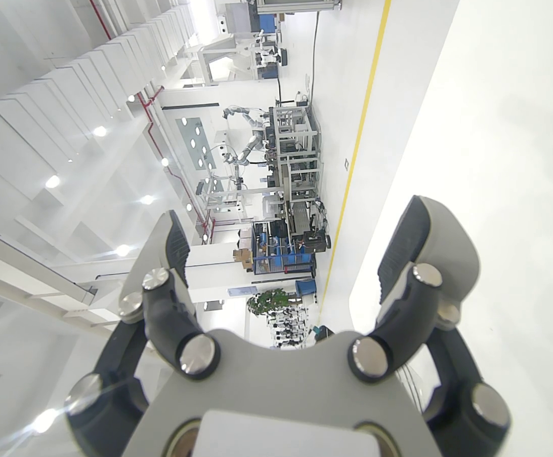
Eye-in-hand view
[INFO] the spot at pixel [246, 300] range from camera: 7.06m.
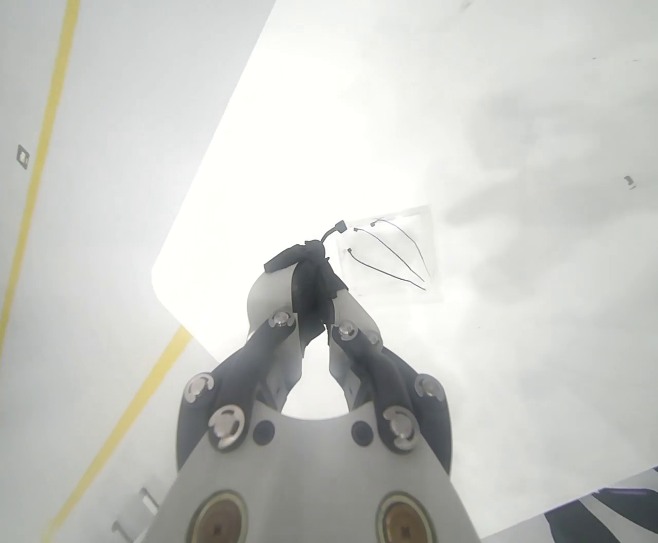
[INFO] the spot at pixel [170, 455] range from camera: 1.62m.
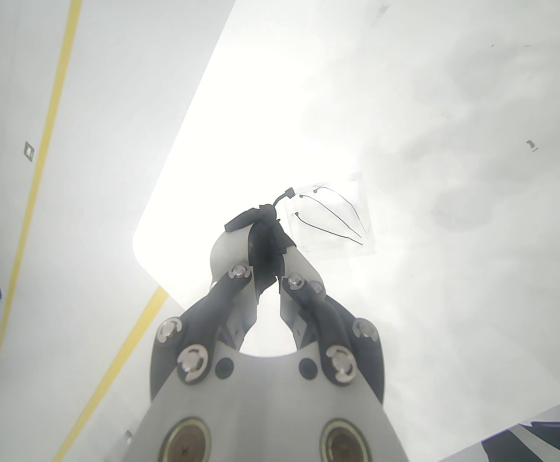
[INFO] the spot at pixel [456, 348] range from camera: 0.24m.
